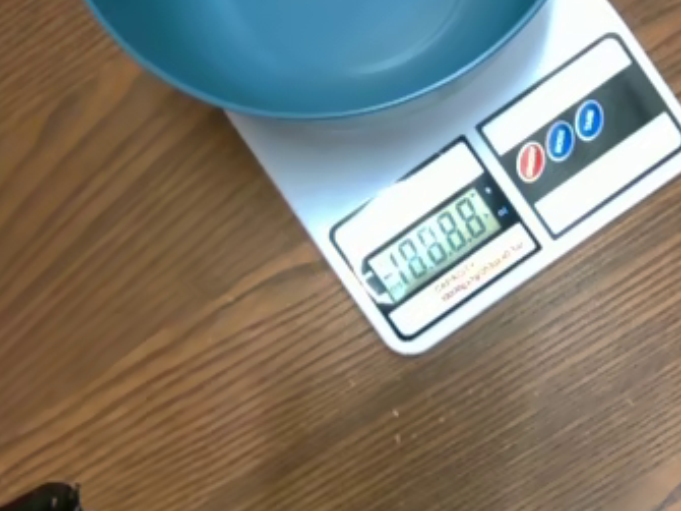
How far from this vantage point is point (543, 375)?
10.57 inches

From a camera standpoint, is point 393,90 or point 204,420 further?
point 204,420

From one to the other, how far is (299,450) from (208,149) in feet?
0.456

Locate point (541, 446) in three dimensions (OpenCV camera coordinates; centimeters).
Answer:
(8.4, 8.0, 26.5)

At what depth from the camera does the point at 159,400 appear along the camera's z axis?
29.7cm

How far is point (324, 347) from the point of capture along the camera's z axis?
0.286 meters

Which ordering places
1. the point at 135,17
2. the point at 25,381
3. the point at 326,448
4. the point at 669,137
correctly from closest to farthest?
the point at 135,17 → the point at 669,137 → the point at 326,448 → the point at 25,381

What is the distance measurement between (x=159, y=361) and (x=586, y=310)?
0.187m

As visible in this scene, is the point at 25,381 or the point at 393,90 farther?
the point at 25,381

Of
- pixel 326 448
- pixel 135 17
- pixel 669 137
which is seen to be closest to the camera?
pixel 135 17

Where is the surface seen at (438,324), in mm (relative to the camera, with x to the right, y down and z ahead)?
(40, 28, 264)

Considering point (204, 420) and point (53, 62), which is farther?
point (53, 62)

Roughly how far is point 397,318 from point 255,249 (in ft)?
0.240

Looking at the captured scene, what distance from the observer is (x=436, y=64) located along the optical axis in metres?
0.256

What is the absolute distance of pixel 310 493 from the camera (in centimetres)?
28.1

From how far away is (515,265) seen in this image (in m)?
0.261

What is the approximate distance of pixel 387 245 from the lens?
0.267m

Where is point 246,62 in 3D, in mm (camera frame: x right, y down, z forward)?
(-35, -74, 264)

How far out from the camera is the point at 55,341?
1.012ft

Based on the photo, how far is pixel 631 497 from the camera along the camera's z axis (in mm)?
257

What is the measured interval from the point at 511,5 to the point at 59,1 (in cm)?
21.5

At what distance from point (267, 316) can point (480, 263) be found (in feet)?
0.314
